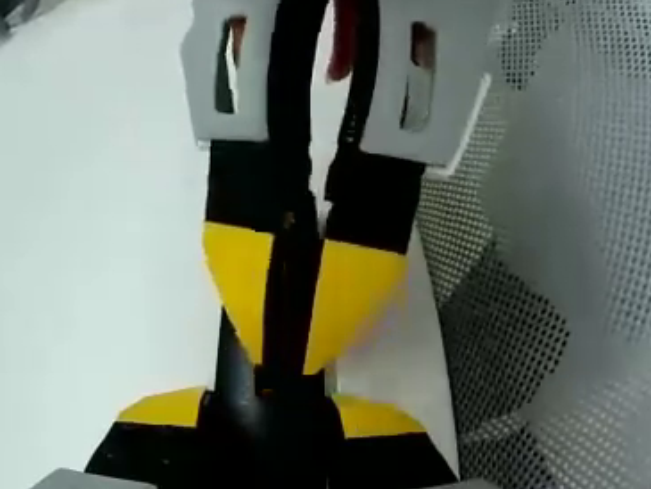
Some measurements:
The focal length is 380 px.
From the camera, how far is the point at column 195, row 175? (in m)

0.193 m

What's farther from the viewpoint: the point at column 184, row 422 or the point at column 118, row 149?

the point at column 118, row 149

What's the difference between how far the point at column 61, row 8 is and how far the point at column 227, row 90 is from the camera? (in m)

0.267 m

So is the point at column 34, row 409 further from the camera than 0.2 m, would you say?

no

